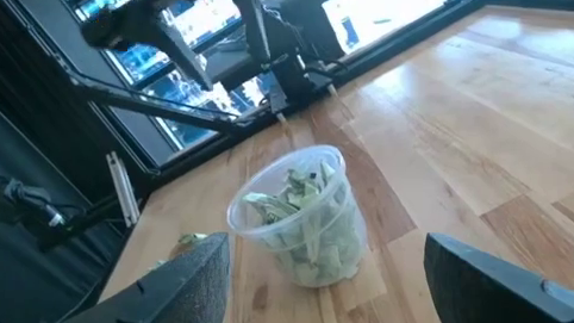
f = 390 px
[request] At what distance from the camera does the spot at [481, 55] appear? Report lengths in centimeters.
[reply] 53.6 centimetres
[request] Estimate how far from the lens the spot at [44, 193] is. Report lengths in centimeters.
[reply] 76.8 centimetres
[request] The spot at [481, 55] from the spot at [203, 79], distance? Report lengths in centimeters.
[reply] 40.3 centimetres
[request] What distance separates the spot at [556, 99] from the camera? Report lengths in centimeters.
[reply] 36.9 centimetres
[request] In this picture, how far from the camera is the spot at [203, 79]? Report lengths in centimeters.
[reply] 33.5 centimetres
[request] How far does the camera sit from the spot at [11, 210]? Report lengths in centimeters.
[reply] 72.9 centimetres
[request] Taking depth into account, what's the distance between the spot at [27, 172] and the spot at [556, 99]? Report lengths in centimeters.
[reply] 201.8 centimetres
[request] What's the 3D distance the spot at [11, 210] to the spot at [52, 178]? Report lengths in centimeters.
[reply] 125.5 centimetres
